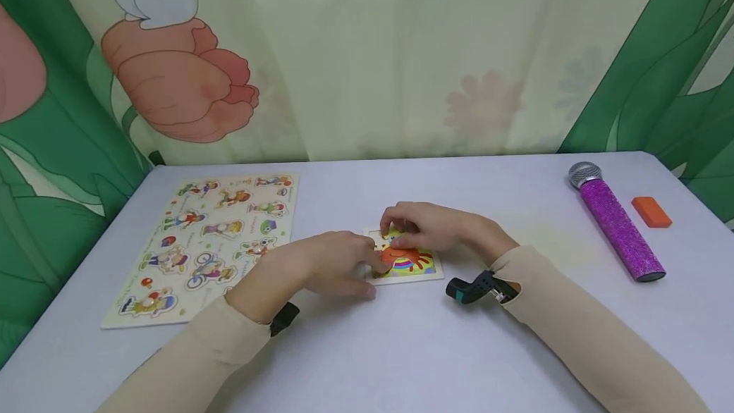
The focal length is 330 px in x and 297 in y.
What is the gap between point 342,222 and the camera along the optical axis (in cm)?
54.9

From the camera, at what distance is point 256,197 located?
59.5 cm

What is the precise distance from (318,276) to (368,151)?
376 millimetres

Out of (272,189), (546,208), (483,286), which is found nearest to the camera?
(483,286)

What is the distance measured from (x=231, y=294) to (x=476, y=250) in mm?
284

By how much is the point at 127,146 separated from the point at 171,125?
0.10 meters

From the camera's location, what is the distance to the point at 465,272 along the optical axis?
1.532ft

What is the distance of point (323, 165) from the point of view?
2.179ft

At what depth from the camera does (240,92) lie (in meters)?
0.59

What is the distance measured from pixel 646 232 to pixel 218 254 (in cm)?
66.1

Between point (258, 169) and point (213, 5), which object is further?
point (258, 169)

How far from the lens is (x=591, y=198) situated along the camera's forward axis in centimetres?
52.0

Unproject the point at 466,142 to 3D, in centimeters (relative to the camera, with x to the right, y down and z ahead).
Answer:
(20.4, -14.5, 66.1)

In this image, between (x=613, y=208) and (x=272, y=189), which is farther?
(x=272, y=189)

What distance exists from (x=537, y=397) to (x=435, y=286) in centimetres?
17.0

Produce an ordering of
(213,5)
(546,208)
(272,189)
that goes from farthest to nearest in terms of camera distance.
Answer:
(272,189) → (546,208) → (213,5)

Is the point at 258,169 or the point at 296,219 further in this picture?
the point at 258,169

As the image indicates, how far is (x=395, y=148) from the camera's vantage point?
0.67 m

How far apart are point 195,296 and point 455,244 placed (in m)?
0.36

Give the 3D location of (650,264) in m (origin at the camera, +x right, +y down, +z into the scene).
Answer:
(0.380, 0.086, 0.425)

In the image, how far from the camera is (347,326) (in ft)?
1.41

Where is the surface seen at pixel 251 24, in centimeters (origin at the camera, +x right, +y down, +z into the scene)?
(-17.4, -30.4, 49.2)

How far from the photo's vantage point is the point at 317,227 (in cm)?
54.7
